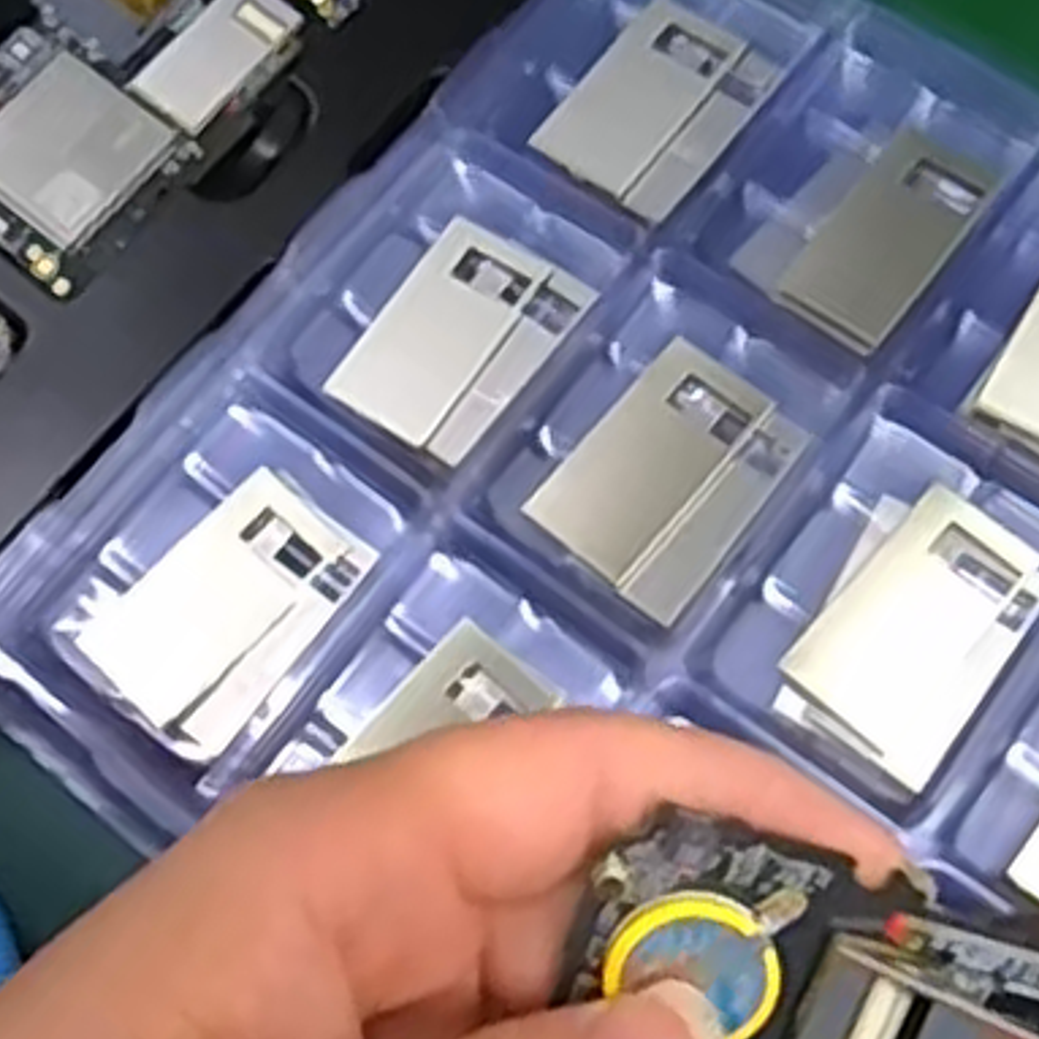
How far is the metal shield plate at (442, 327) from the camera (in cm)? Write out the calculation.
Edges: (533, 252), (388, 436)
True size ≈ 4.3 cm
Apparent size = √((533 − 388)² + (436 − 252)²) = 234 px
Focal length ≈ 1530 px
Distance from the camera = focal length × true size / apparent size = 1530 × 4.3 / 234 = 28.1 cm
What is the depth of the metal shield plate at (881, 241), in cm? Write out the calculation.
Edges: (952, 152), (818, 323)
True size ≈ 4.0 cm
Apparent size = √((952 − 818)² + (323 − 152)²) = 217 px
Distance from the camera = focal length × true size / apparent size = 1530 × 4.0 / 217 = 28.2 cm
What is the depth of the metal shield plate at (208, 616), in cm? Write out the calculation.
Edges: (319, 509), (131, 714)
True size ≈ 4.8 cm
Apparent size = √((319 − 131)² + (714 − 509)²) = 278 px
Distance from the camera = focal length × true size / apparent size = 1530 × 4.8 / 278 = 26.4 cm
